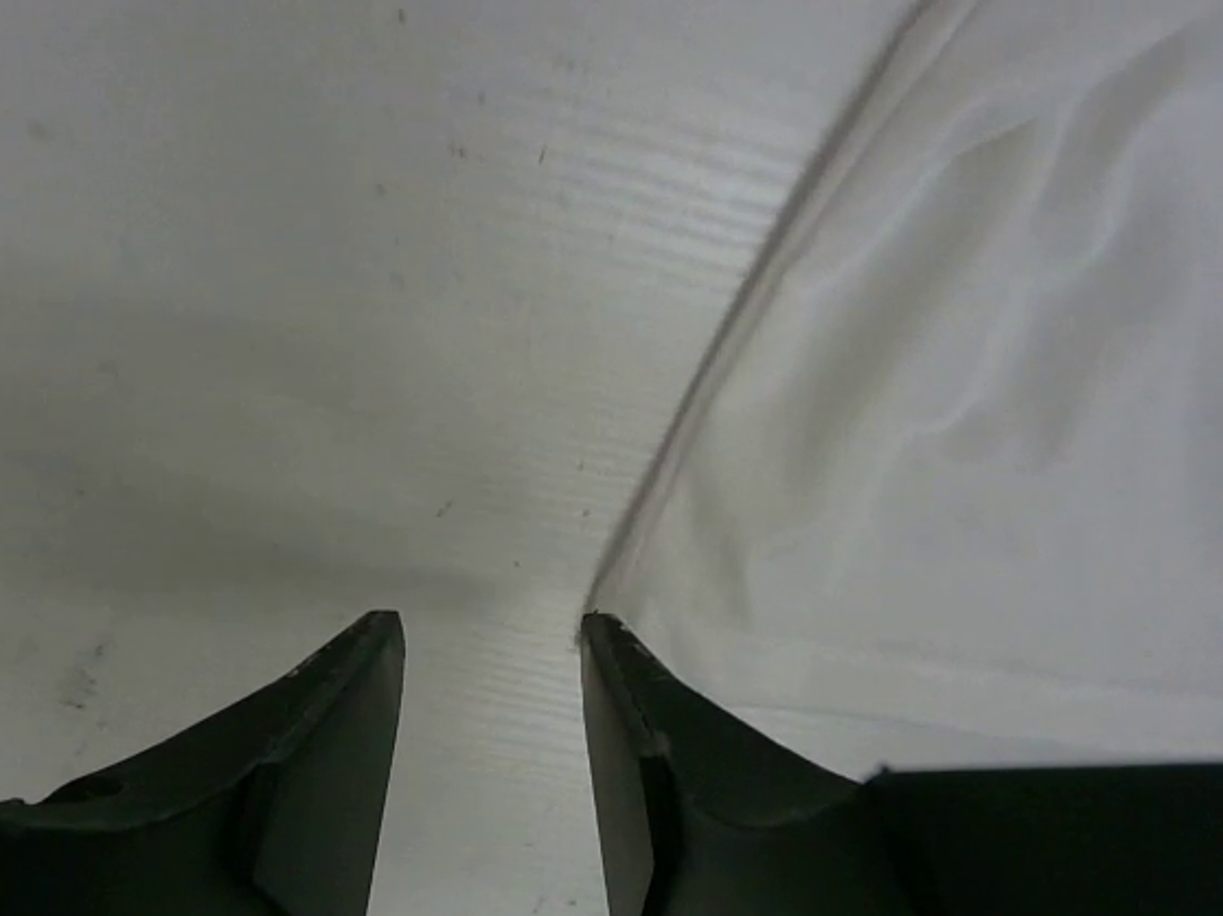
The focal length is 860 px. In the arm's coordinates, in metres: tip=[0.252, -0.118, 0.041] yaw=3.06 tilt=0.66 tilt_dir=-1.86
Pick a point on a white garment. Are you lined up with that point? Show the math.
White garment: pixel (928, 537)
Going straight down, the gripper lands at: (467, 579)
Error right in the picture: about 0.104 m
Error up in the picture: about 0.005 m
Picture right, in the arm's axes = (cos(yaw), sin(yaw)) = (cos(3.06), sin(3.06)) = (-0.997, 0.082)
Picture up, in the arm's axes = (-sin(yaw), cos(yaw)) = (-0.082, -0.997)
Move = error right * picture right + error up * picture up = 0.104 * (-0.997, 0.082) + 0.005 * (-0.082, -0.997) = (-0.104, 0.004) m
Goal = tip + move = (0.252, -0.118) + (-0.104, 0.004) = (0.148, -0.114) m
Length of the move = sqrt((-0.104)^2 + 0.004^2) = 0.104 m
Lined up (within 0.02 m)? 0.104 >= 0.02, so no
